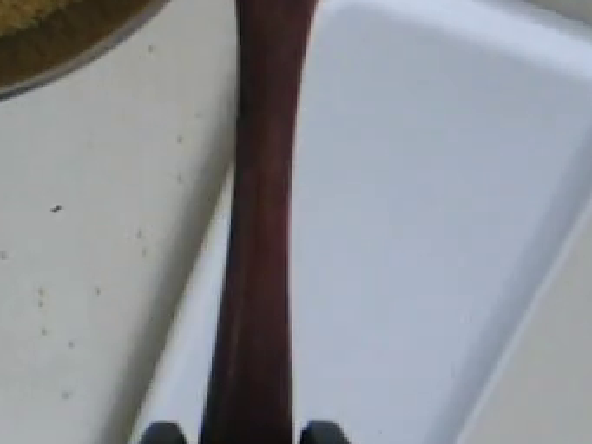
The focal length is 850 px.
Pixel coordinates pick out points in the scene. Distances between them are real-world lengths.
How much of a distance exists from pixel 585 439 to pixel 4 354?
15.71 inches

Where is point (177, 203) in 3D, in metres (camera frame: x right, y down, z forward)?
(-0.040, -0.006, 0.288)

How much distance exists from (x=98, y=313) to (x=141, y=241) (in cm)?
3.0

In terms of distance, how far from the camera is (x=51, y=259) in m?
0.270

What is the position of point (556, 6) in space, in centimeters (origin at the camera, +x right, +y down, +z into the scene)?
(10.1, -8.4, 34.5)

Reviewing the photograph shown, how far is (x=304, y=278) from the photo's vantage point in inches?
13.27

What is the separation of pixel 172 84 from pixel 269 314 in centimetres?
17.3

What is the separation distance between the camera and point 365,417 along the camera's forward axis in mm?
404

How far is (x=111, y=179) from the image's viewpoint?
0.269 m

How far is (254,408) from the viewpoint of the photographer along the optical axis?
0.102 metres

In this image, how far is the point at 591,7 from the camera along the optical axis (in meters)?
0.357

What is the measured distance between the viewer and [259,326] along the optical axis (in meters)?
0.104

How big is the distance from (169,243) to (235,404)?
7.72 inches

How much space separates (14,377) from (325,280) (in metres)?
0.127

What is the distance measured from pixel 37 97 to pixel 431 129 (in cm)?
15.7

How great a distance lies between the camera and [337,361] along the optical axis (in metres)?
0.373

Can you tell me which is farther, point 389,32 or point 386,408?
point 386,408

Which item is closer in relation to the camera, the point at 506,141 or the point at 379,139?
the point at 379,139

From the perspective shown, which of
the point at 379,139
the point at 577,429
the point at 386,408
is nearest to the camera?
the point at 379,139

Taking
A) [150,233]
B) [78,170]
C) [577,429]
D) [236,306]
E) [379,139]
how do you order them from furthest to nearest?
[577,429] → [379,139] → [150,233] → [78,170] → [236,306]

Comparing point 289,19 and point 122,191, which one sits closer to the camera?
point 289,19

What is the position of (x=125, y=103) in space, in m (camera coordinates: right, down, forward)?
(-0.052, -0.036, 0.260)

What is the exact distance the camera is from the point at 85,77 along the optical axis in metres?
0.248
